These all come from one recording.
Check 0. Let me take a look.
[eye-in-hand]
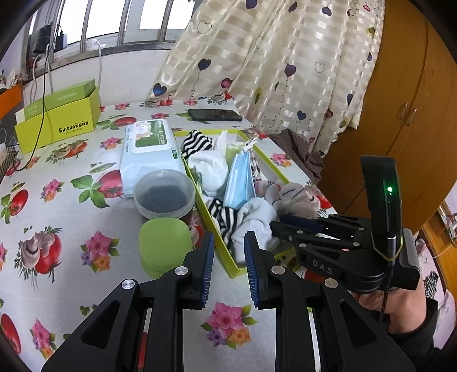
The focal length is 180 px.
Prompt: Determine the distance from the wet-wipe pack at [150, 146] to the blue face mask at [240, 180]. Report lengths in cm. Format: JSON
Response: {"estimate_cm": 13.6}

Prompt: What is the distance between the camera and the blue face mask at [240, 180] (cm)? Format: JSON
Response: {"estimate_cm": 23.2}

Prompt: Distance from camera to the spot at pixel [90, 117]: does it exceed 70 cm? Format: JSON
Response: {"estimate": false}

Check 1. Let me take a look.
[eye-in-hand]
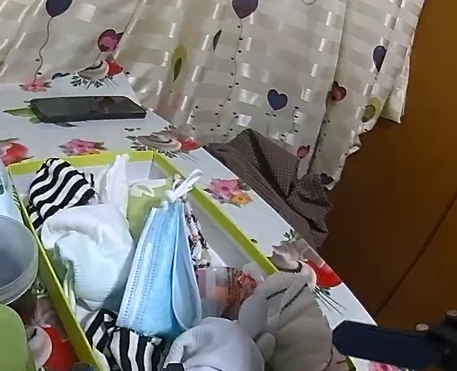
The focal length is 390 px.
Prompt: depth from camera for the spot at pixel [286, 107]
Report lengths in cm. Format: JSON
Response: {"estimate_cm": 89.5}

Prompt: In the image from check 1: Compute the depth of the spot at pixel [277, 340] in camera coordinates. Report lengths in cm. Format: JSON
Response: {"estimate_cm": 21.6}

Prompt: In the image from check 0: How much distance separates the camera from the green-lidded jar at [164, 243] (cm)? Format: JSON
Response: {"estimate_cm": 14.0}

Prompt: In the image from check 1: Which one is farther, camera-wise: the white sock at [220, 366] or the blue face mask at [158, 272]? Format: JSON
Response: {"estimate": "blue face mask"}

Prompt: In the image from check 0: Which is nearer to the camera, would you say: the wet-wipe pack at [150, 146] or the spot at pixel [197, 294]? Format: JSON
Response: {"estimate": "spot at pixel [197, 294]"}

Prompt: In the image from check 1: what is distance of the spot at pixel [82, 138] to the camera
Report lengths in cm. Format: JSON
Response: {"estimate_cm": 45.5}

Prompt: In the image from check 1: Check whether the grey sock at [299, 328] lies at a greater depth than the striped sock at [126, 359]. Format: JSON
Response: {"estimate": true}

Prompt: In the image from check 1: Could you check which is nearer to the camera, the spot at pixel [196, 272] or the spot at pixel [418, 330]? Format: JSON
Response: {"estimate": "spot at pixel [418, 330]"}

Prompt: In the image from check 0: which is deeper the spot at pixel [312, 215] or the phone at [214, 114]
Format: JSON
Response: {"estimate": "phone at [214, 114]"}

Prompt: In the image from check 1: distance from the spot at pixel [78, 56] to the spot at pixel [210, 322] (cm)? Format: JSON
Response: {"estimate_cm": 56.6}

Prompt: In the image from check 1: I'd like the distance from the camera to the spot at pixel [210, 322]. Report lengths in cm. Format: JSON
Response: {"estimate_cm": 18.6}

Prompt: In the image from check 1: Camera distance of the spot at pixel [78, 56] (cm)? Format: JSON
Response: {"estimate_cm": 60.5}

